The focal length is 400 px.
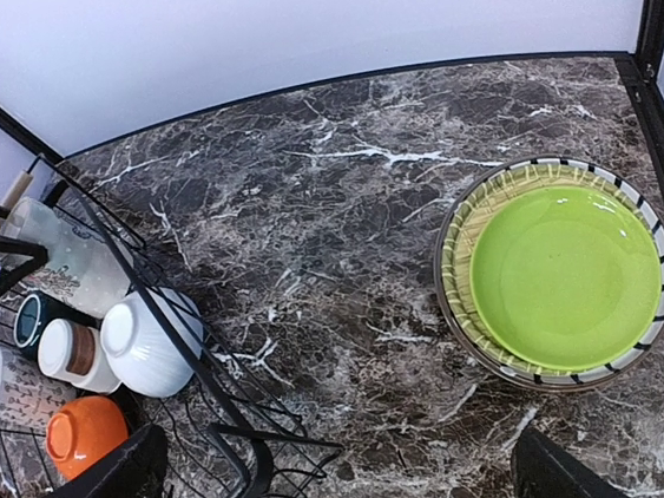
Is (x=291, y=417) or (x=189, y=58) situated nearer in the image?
(x=291, y=417)

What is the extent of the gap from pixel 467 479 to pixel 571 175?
0.863 feet

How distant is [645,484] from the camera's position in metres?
0.206

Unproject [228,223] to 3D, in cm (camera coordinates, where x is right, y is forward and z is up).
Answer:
(-12.5, 47.7, 3.1)

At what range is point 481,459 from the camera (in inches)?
10.59

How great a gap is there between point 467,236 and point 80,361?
394mm

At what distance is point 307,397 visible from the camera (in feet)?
1.136

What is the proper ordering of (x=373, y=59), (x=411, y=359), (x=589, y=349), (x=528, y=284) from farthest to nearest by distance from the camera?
1. (x=373, y=59)
2. (x=411, y=359)
3. (x=528, y=284)
4. (x=589, y=349)

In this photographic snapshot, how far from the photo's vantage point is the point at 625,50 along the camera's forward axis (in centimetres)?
39.2

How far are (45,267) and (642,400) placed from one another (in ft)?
1.758

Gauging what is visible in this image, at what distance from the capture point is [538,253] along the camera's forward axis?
11.29 inches

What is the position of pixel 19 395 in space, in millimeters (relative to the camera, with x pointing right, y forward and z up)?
(-355, 342, -165)

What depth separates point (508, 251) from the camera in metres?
0.295

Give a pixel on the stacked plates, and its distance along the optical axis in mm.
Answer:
[563,268], 273 mm

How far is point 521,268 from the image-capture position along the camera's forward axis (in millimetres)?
287

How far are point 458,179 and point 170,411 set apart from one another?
38.8cm

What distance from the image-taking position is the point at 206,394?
38.4 centimetres

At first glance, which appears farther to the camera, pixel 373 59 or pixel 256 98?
pixel 256 98
